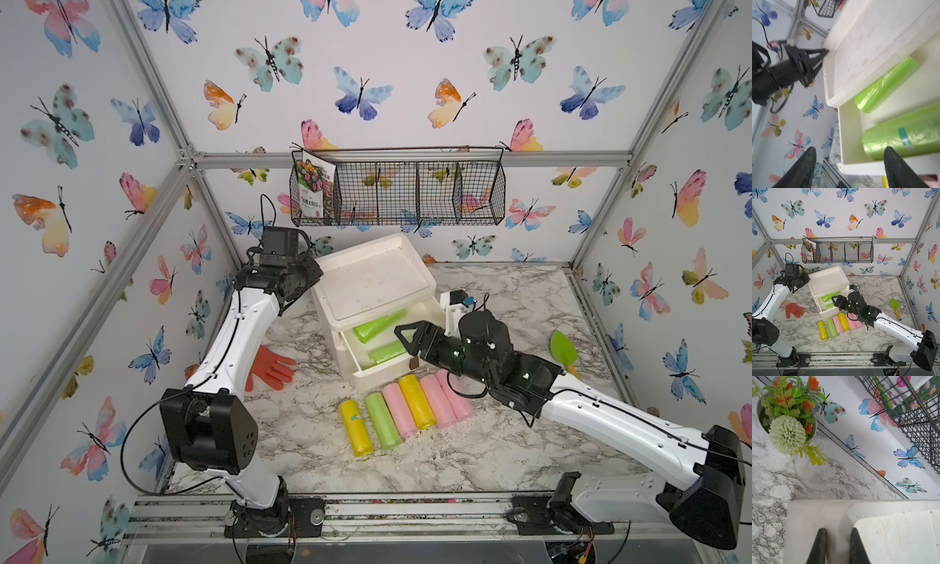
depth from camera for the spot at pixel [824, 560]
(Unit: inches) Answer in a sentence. The spot at pixel [824, 560] lies at roughly 2.4 inches from the camera.
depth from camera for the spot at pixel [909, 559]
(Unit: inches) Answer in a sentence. The spot at pixel [909, 559] lies at roughly 7.1 inches from the camera.
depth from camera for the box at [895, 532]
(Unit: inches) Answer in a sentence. The box at [895, 532] lies at roughly 6.8 inches from the camera.
